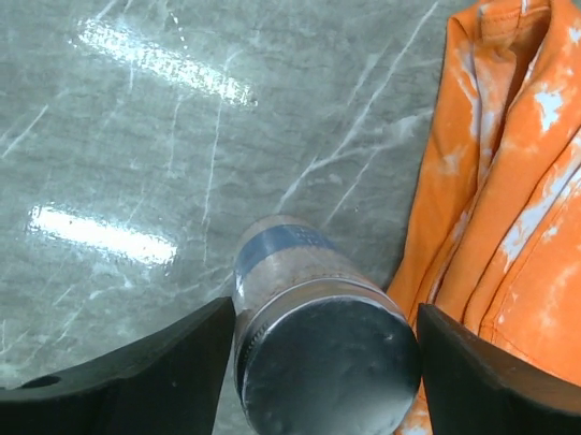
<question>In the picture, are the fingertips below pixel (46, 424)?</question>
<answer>No.</answer>
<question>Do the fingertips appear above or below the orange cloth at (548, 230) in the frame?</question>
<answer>The fingertips appear below the orange cloth at (548, 230) in the frame.</answer>
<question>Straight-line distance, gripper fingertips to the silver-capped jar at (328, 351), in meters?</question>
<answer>roughly 0.028 meters</answer>
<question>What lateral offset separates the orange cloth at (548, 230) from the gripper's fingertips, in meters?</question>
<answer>I'd say 0.138 meters to the right.</answer>
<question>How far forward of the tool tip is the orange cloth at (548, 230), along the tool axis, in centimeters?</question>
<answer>10.8 centimeters or so.</answer>
